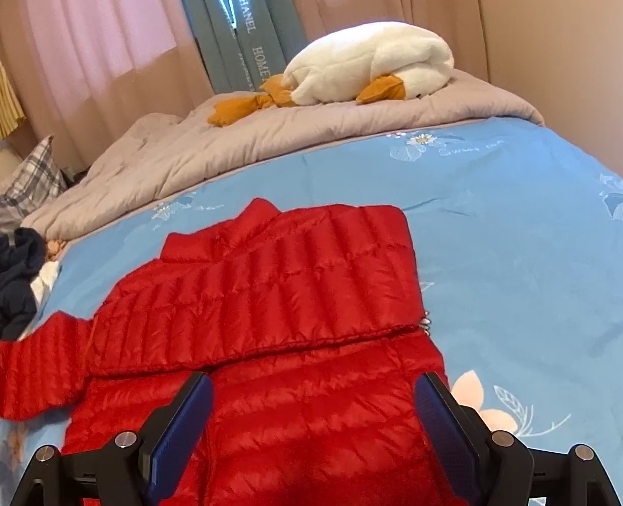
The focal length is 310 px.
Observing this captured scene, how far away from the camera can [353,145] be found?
0.660 meters

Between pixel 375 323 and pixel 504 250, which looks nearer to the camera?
pixel 375 323

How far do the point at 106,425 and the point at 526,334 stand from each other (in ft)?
1.388

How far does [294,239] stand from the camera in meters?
0.355

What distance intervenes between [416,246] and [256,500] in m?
0.310

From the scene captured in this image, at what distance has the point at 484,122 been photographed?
637 mm

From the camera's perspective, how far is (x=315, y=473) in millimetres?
173

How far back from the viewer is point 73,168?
129.0cm

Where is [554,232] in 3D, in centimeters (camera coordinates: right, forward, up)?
(31.1, 31.5, 3.8)

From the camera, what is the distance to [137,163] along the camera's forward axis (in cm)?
91.3

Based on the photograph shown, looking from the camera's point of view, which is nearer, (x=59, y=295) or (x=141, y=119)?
(x=59, y=295)

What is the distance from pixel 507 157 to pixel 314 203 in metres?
0.371

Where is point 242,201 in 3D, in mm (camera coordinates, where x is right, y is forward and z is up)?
(-128, 572, 98)

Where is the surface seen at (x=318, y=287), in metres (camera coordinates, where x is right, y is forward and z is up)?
(0.006, 0.289, -0.032)

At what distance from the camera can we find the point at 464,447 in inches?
2.48

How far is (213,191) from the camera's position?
0.651 meters

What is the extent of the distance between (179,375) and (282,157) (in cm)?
55.0

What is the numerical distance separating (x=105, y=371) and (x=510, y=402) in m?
0.403

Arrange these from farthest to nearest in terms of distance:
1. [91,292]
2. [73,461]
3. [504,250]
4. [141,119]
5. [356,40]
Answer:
[141,119], [356,40], [91,292], [504,250], [73,461]

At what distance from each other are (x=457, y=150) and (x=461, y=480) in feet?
1.979

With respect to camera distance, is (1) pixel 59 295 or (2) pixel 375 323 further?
(1) pixel 59 295

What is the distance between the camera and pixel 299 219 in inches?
15.97

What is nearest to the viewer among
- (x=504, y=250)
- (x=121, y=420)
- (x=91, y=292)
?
(x=121, y=420)
